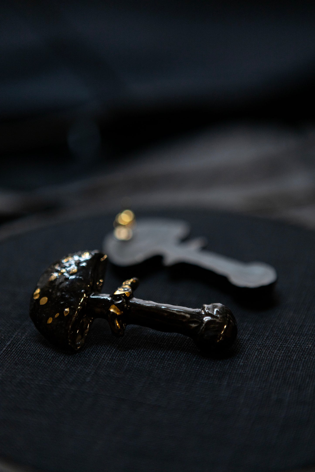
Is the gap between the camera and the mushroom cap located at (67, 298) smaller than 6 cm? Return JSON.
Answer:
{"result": false}
